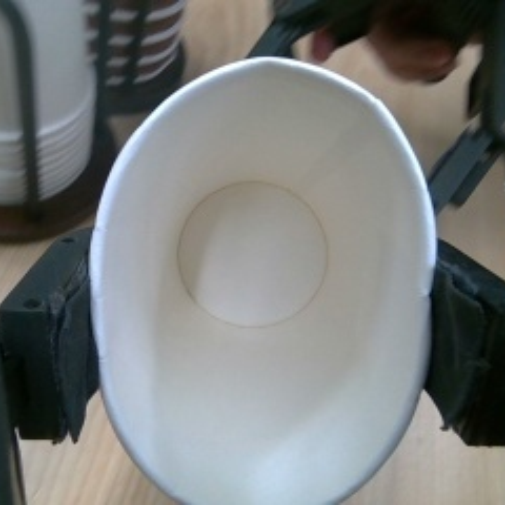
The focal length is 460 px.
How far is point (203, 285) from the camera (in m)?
0.161
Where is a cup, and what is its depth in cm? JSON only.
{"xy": [257, 285], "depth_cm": 15.8}
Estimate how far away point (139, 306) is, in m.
0.105
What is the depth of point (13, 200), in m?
0.212
